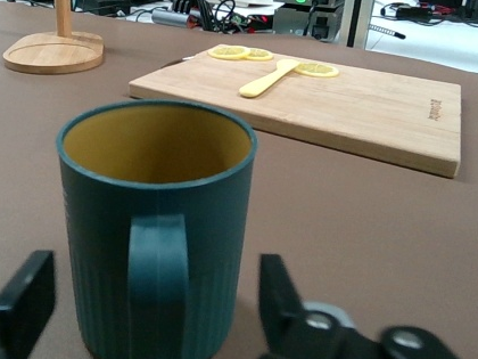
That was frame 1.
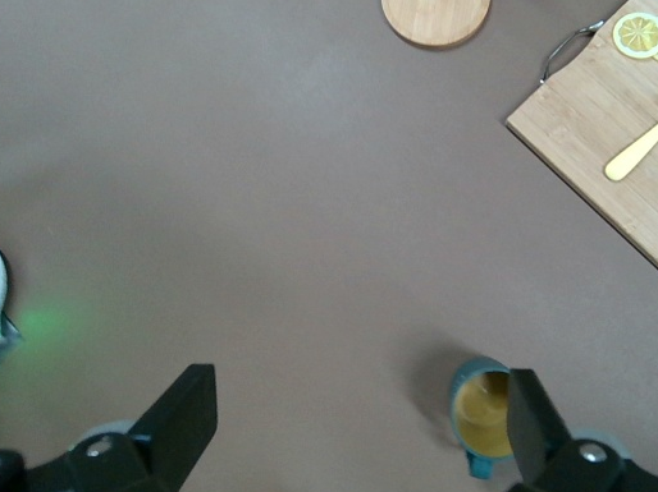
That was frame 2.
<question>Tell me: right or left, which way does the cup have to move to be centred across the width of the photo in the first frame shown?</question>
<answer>right</answer>
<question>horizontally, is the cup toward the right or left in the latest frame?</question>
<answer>right</answer>
